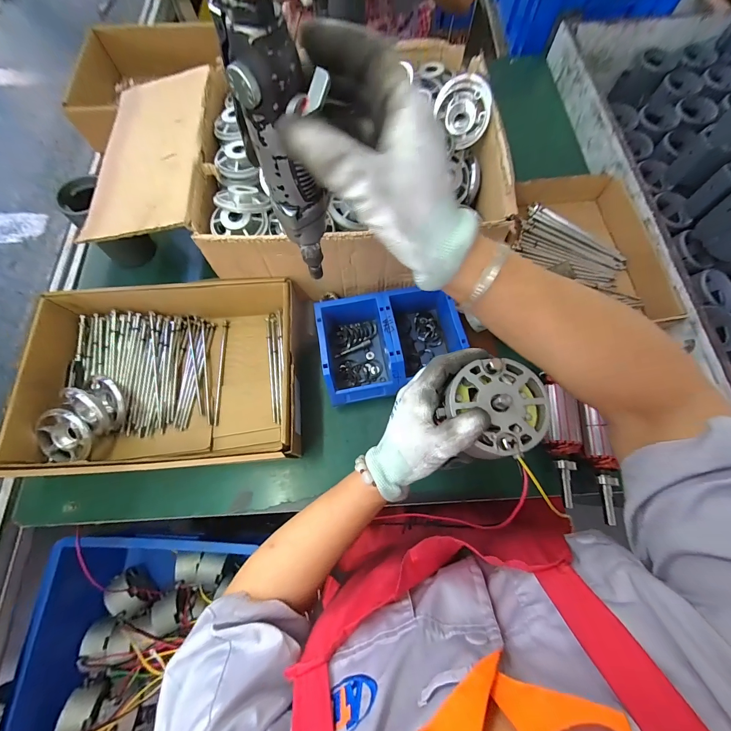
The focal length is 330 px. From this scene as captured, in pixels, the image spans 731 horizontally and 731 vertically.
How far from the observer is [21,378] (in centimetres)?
44.9

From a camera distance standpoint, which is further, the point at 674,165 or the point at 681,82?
the point at 681,82

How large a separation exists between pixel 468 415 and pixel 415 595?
157 mm

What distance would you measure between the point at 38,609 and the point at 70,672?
0.461 ft

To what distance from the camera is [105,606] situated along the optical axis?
61.6 cm

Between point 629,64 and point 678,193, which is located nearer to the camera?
point 678,193

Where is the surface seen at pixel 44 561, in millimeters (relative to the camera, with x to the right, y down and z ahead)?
(-510, 312, 526)

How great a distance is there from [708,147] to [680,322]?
1.117ft

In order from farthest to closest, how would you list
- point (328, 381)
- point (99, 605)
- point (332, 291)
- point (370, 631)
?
point (99, 605), point (332, 291), point (328, 381), point (370, 631)

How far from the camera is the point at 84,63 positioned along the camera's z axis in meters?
0.69

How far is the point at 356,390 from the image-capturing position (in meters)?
0.50

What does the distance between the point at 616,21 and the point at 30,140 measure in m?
1.34

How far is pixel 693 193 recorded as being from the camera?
61.0 centimetres

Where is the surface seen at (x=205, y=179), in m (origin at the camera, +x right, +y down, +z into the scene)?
(-0.230, -0.267, 0.474)

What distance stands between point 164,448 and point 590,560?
0.53m

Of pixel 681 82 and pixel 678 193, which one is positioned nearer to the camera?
pixel 678 193

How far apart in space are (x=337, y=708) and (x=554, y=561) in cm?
17.3

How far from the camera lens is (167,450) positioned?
490 millimetres

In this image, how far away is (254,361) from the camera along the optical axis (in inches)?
21.72

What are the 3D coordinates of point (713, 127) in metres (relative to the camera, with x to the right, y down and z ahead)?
(0.610, -0.418, 0.580)

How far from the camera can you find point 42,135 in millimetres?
751

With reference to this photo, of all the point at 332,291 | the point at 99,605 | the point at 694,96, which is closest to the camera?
the point at 332,291

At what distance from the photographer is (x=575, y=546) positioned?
257 millimetres
